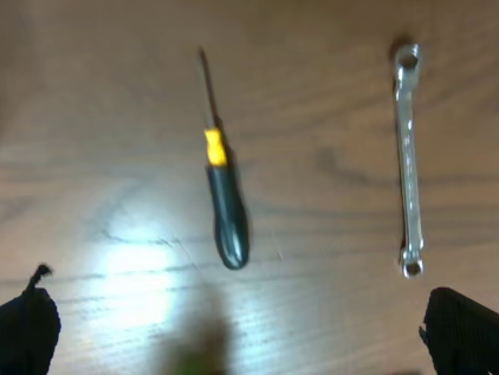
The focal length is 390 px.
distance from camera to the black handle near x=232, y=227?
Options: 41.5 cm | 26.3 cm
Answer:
26.3 cm
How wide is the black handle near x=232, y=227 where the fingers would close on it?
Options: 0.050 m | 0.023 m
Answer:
0.023 m
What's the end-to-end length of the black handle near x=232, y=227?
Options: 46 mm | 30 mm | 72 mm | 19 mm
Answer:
72 mm
